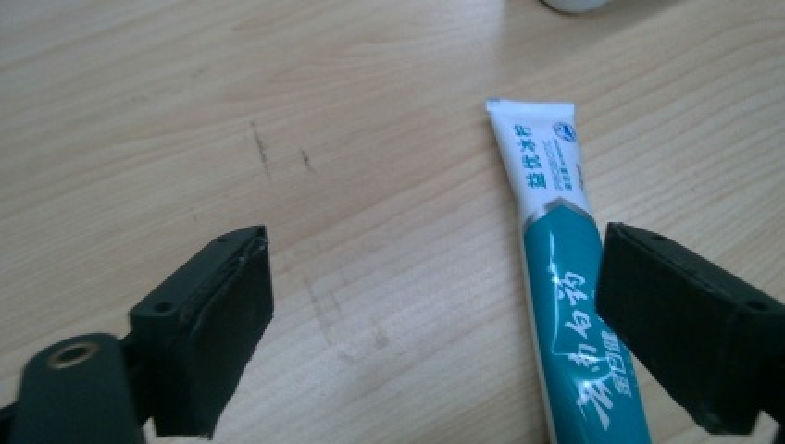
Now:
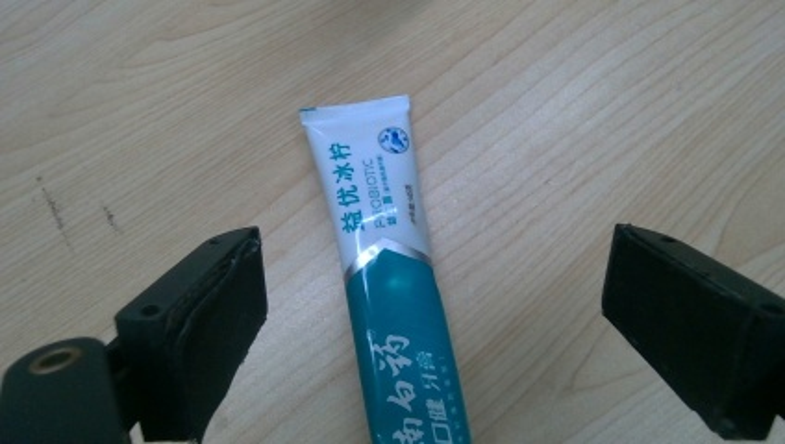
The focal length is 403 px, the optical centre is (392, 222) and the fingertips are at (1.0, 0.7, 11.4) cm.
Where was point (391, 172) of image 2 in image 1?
[565, 153]
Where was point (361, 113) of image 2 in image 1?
[535, 111]
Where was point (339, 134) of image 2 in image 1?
[519, 120]
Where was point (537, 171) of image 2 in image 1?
[684, 178]
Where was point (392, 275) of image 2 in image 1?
[569, 226]
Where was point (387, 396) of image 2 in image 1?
[565, 322]
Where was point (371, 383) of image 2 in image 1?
[549, 309]
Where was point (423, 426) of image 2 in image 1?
[597, 353]
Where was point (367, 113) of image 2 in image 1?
[540, 112]
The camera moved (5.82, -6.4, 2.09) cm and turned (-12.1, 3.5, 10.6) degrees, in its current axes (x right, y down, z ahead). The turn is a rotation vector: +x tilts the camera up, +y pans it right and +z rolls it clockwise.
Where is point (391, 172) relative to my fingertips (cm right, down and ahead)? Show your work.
Same point in image 1: (565, 153)
Lens distortion: small
Without the rotation = (565, 153) rotated by (12.1, -3.5, -10.6) degrees = (523, 33)
Parallax in y = 33 - 172 = -139 px
Pixels from centre = 33 - 222 = -189 px
Depth = (focal length * move down - pixels from centre * move ahead) / parallax = (403 * (-6.4) - (-189) * 2.09) / (-139) = (-2579.2 - (-395.01)) / (-139) = -2184.19 / (-139) = 15.7 cm
Right of the camera = (x - centre x) * depth / focal length = (391 - 392) * 15.7 / 403 = 0.0 cm
Down from the camera = (y - centre y) * depth / focal length = (172 - 222) * 15.7 / 403 = -1.9 cm
Offset = (right, down, depth) - fingertips = (0.0, -1.9, 15.7) - (1.0, 0.7, 11.4) = (-1.0, -2.6, 4.3) cm
Between the fingers? no
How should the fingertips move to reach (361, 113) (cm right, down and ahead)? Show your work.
Same point in image 1: (535, 111)
Lens distortion: small
Without the rotation = (535, 111) rotated by (12.1, -3.5, -10.6) degrees = (487, -9)
Parallax in x = 487 - 361 = 126 px
Pixels from centre = 487 - 392 = 95 px
Depth = (focal length * move right - pixels from centre * move ahead) / parallax = (403 * 5.82 - 95 * 2.09) / 126 = (2345.46 - 198.55) / 126 = 2146.91 / 126 = 17.0 cm
Right of the camera = (x - centre x) * depth / focal length = (361 - 392) * 17.0 / 403 = -1.3 cm
Down from the camera = (y - centre y) * depth / focal length = (113 - 222) * 17.0 / 403 = -4.6 cm
Offset = (right, down, depth) - fingertips = (-1.3, -4.6, 17.0) - (1.0, 0.7, 11.4) = (-2.3, -5.3, 5.6) cm
Between the fingers? no
